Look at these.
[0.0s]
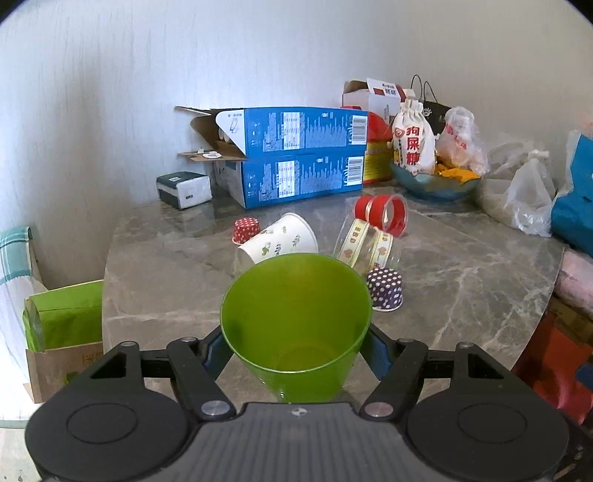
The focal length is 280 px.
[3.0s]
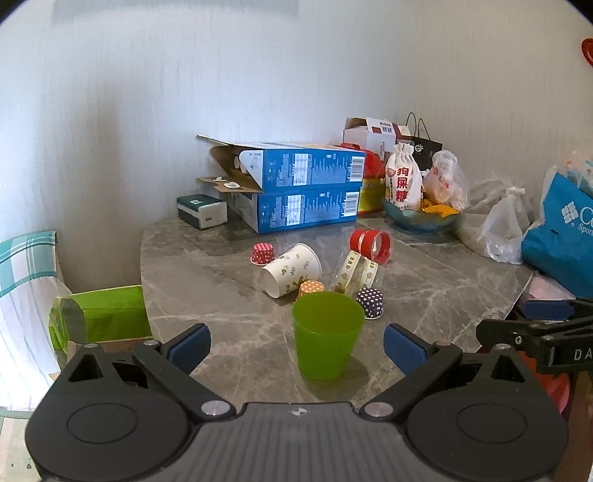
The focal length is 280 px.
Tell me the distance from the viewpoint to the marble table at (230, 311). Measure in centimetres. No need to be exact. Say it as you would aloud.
Forty centimetres
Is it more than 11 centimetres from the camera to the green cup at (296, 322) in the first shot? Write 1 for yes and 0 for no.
1
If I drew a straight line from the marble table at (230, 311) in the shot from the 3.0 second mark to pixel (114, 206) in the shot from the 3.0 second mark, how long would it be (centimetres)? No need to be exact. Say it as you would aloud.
Fifty-three centimetres
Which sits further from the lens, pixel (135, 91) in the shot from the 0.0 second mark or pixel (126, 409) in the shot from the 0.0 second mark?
Pixel (135, 91) in the shot from the 0.0 second mark
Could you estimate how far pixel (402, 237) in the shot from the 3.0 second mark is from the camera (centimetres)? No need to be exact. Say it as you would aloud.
Sixty-nine centimetres
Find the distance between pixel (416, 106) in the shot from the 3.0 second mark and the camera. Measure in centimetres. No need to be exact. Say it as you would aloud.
One hundred two centimetres
